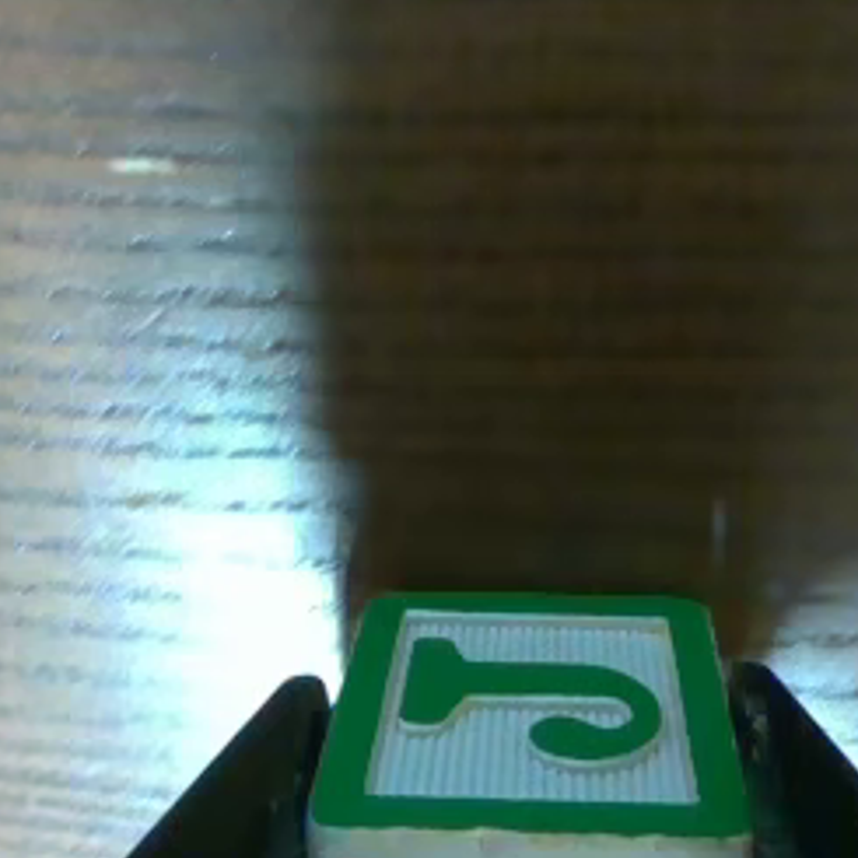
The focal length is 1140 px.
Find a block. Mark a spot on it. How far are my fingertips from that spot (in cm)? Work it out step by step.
Where the fingertips would meet: pixel (505, 774), depth ≈ 9.5 cm
Block: pixel (530, 817), depth ≈ 7.3 cm
Ahead = object depth - fingertip depth = 7.3 - 9.5 = -2.2 cm
Right of the fingertips ≈ 0.2 cm
Down from the fingertips ≈ -0.5 cm
Total distance = √(ahead² + right² + down²) = √((-2.2)² + 0.2² + (-0.5)²) = 2.3 cm
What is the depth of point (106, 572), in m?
0.10
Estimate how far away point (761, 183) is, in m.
0.09
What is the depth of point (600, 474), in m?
0.10
